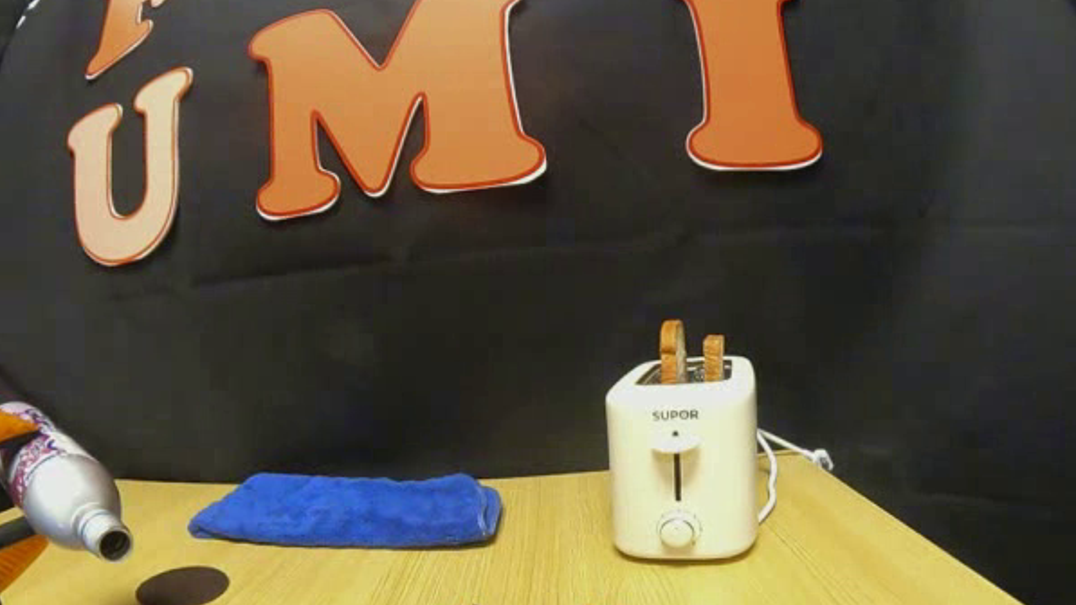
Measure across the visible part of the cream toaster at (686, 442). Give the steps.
Physical size ≈ 11.7 cm
Opposite edges: (608, 446), (759, 440)
Size in the image = sqrt((759 - 608)^2 + (446 - 440)^2) = 151 px
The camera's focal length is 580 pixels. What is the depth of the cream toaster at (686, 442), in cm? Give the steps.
Distance from the camera = focal length * physical size / size in the image = 580 * 11.7 / 151 = 44.9 cm
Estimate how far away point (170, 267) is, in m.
0.709
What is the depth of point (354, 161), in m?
0.632
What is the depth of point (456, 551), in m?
0.512
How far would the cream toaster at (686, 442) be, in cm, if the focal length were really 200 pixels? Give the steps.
Distance from the camera = focal length * physical size / size in the image = 200 * 11.7 / 151 = 15.5 cm
